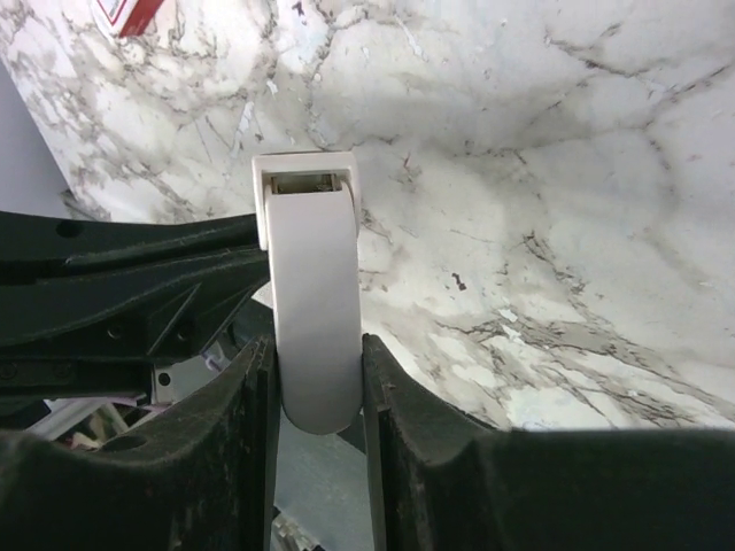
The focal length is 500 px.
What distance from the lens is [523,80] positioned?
0.532 ft

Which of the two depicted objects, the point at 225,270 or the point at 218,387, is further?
the point at 225,270

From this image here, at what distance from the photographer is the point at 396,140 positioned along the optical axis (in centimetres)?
21.1

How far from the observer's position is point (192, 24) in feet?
0.86

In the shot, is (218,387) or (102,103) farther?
(102,103)

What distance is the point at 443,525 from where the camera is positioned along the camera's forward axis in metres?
0.05

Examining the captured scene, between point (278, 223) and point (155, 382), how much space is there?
130mm

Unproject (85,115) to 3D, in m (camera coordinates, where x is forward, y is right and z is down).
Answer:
(0.444, -0.260, -0.148)

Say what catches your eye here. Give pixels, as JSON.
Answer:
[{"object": "red-and-white box", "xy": [128, 12]}]

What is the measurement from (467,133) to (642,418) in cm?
13.3

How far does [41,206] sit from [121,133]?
0.33 metres

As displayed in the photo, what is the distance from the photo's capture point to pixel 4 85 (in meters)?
0.57

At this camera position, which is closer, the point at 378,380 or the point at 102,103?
the point at 378,380

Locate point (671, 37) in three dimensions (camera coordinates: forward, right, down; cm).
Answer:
(13.1, 7.8, -6.1)

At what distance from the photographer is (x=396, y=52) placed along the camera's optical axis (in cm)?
18.7

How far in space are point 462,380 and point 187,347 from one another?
144 millimetres

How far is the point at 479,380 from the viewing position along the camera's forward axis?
0.26 meters

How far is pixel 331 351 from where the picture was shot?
13.0 cm
